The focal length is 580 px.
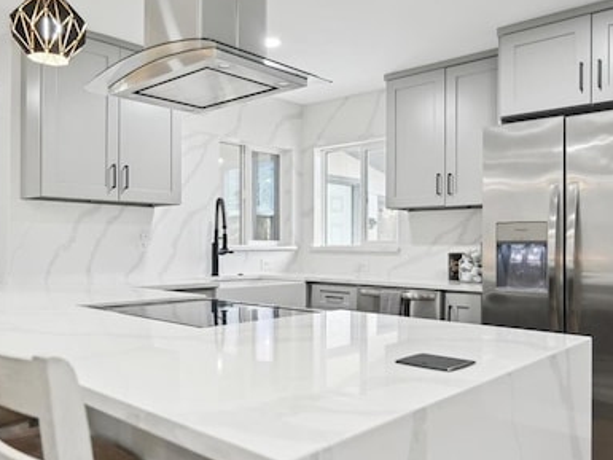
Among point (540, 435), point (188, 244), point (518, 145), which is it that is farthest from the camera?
point (188, 244)

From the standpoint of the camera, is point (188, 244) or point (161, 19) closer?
point (161, 19)

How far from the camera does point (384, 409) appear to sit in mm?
887

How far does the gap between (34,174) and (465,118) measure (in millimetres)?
2857

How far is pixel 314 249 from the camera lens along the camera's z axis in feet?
17.8

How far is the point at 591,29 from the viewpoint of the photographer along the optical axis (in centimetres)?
321

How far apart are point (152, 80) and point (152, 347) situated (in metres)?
1.20

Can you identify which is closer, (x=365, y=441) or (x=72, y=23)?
(x=365, y=441)

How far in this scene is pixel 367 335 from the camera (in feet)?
5.19

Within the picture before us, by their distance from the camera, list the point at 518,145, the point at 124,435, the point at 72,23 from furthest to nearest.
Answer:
the point at 518,145 → the point at 72,23 → the point at 124,435

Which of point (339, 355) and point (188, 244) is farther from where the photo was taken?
point (188, 244)

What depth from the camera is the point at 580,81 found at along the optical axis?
3.22 metres

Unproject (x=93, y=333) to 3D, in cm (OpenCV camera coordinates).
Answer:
(-58, 28, 154)

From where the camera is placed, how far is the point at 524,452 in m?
1.23

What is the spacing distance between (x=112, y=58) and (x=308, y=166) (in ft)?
7.51

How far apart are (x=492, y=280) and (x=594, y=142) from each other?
881 mm

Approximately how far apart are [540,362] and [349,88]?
394 centimetres

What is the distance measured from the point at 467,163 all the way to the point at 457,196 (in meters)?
0.24

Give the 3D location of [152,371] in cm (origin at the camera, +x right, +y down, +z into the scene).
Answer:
(-30, 28, 111)

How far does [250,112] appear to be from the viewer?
513cm

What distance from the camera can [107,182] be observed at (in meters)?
3.68

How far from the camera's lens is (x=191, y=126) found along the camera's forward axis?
4.66m

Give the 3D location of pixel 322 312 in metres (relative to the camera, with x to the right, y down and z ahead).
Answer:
(0.05, 0.30, 2.06)
